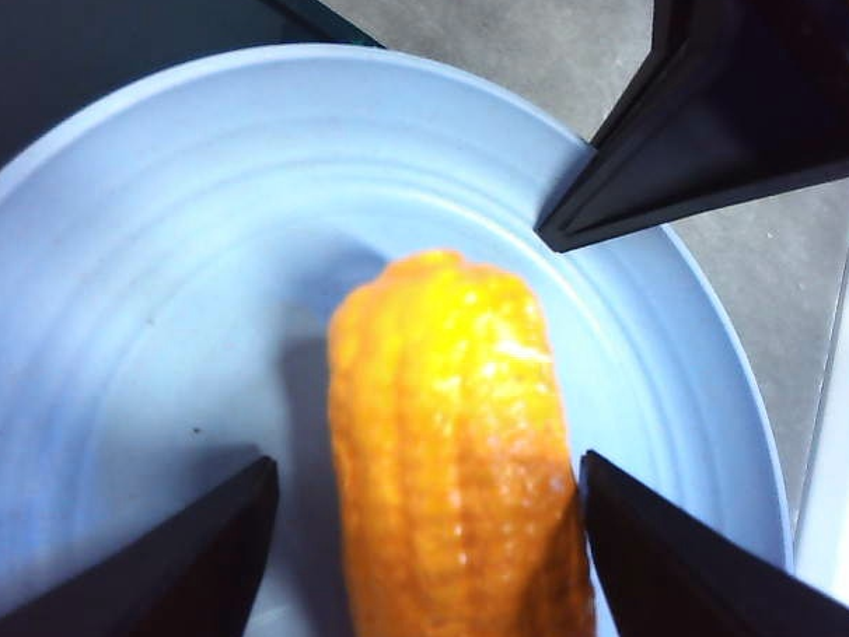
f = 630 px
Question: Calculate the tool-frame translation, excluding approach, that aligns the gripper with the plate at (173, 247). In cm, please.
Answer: 5.7 cm left, 3.7 cm up.

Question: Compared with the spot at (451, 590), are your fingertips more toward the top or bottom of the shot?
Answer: Top.

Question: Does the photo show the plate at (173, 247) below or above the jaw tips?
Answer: Above.

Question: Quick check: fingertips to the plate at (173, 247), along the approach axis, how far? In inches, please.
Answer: 1.2 in.

